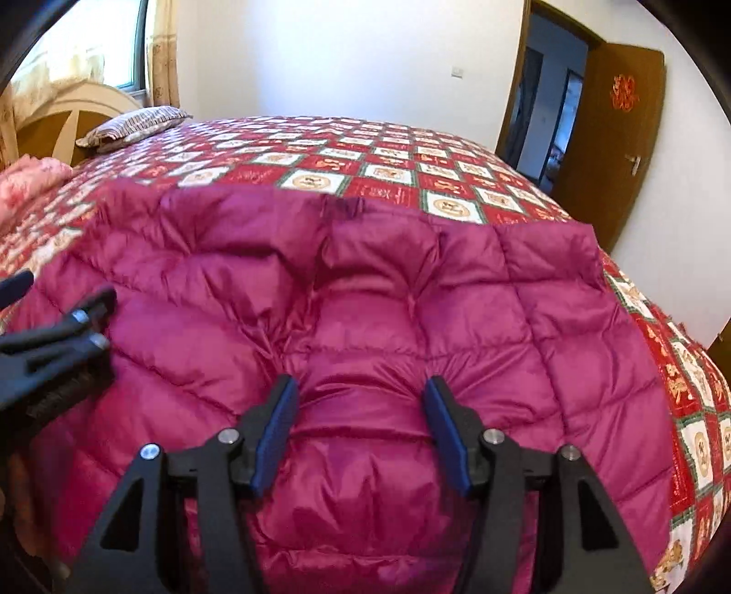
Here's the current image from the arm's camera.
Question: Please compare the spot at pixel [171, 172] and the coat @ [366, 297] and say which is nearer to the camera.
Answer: the coat @ [366, 297]

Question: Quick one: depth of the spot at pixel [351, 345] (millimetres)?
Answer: 128 mm

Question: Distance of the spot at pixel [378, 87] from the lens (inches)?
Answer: 58.8 in

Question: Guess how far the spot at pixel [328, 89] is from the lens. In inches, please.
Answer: 59.3 in

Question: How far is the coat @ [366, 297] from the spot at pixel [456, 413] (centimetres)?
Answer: 8.2 cm

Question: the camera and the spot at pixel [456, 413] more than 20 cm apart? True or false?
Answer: false

